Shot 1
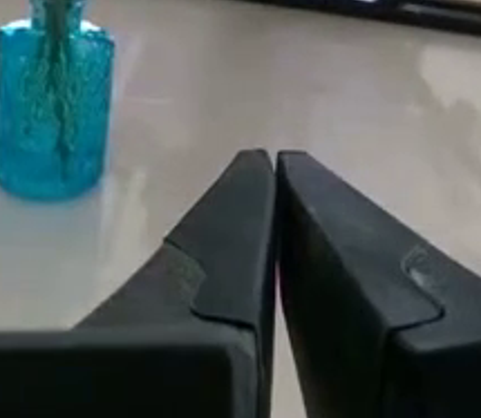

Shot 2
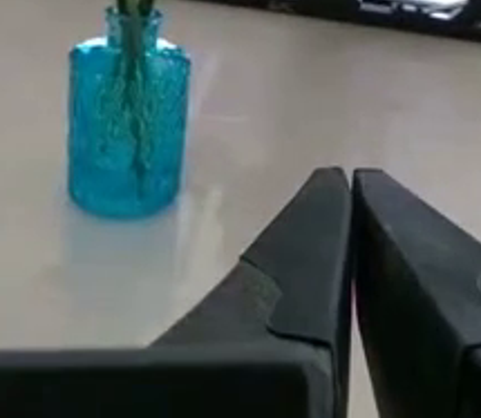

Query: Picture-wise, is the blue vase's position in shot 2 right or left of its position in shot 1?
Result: Right.
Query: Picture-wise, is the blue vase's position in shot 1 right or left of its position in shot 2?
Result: Left.
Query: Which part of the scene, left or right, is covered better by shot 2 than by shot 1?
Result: Left.
